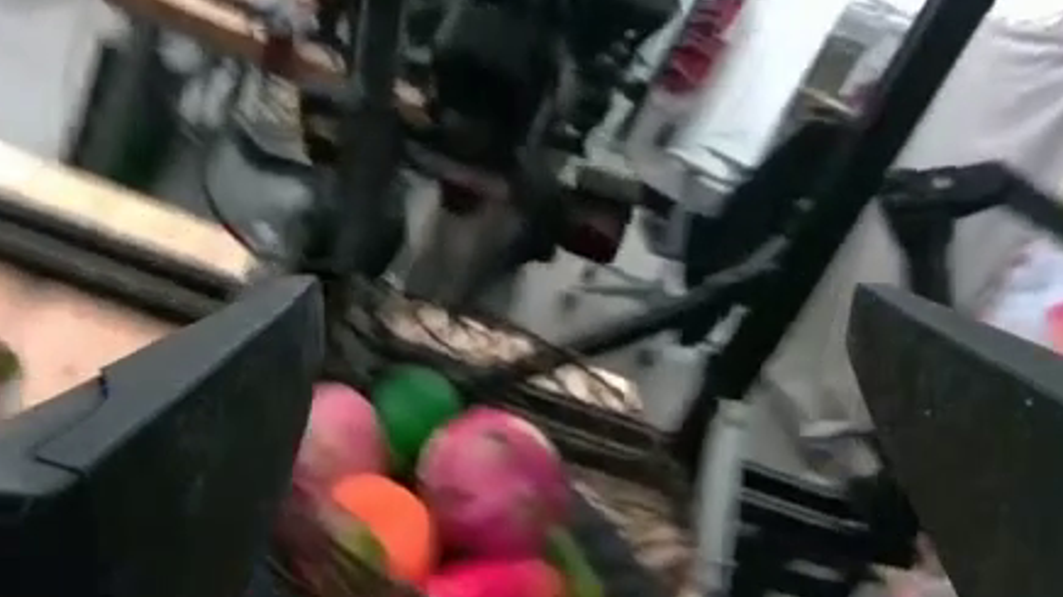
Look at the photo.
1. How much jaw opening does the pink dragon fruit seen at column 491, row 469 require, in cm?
9.3 centimeters
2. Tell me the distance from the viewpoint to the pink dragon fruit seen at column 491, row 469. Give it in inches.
18.3 inches
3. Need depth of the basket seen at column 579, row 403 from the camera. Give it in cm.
72.0 centimeters
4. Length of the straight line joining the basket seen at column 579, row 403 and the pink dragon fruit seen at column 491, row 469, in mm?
265 millimeters
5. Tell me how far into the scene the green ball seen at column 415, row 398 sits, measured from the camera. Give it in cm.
54.9 centimeters
